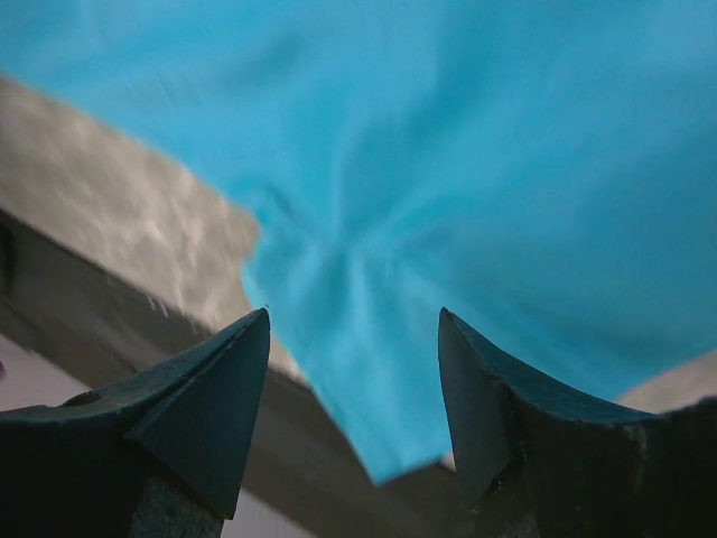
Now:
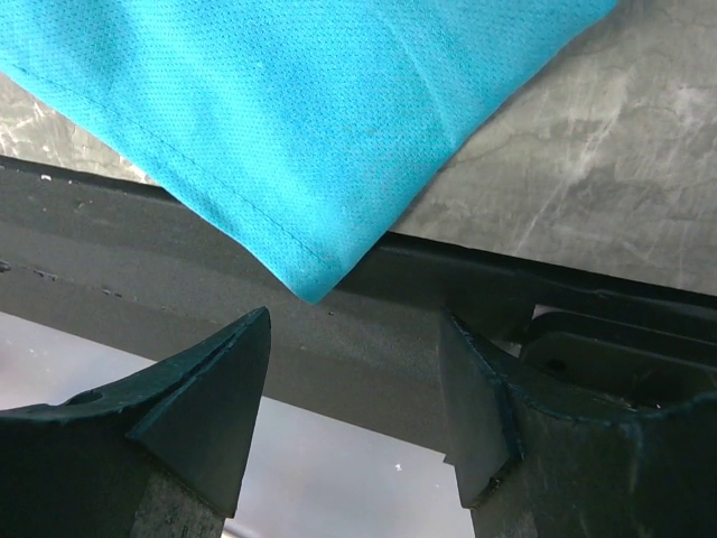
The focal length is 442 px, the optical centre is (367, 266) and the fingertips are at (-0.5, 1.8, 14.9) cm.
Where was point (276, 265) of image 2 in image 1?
[365, 455]
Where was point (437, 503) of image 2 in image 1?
out of view
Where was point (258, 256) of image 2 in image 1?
[356, 446]
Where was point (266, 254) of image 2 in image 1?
[361, 447]
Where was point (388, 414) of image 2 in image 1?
out of view
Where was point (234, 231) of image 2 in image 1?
[346, 427]
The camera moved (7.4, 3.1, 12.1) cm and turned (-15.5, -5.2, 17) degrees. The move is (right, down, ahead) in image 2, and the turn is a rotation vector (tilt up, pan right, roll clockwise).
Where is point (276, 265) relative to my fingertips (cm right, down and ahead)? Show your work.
In image 1: (365, 455)
Lens distortion: small
Corrected for the turn = (365, 455) rotated by (15.5, 5.2, -17) degrees = (439, 315)
Shift in x = 439 - 276 = 163 px
Pixels from centre = 439 - 367 = 72 px
Depth = (focal length × move right - pixels from centre × move ahead) / shift = (442 × 7.4 - 72 × 12.1) / 163 = (3270.8 - 871.2) / 163 = 2399.6 / 163 = 14.7 cm
Right of the camera = (x - centre x) × depth / focal length = (276 - 367) × 14.7 / 442 = -3.0 cm
Down from the camera = (y - centre y) × depth / focal length = (265 - 266) × 14.7 / 442 = 0.0 cm
From the fingertips = (right, down, depth) - fingertips = (-3.0, 0.0, 14.7) - (-0.5, 1.8, 14.9) = (-2.5, -1.8, -0.2) cm
Between the fingers? maybe
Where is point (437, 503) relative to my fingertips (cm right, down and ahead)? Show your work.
In image 1: out of view, so can't triangulate
Depth ≈ 24.9 cm
Right of the camera ≈ 4.0 cm
Down from the camera ≈ 13.5 cm
From the fingertips = (right, down, depth) - fingertips = (4.0, 13.5, 24.9) - (-0.5, 1.8, 14.9) = (4.5, 11.7, 10.0) cm
Between the fingers? no
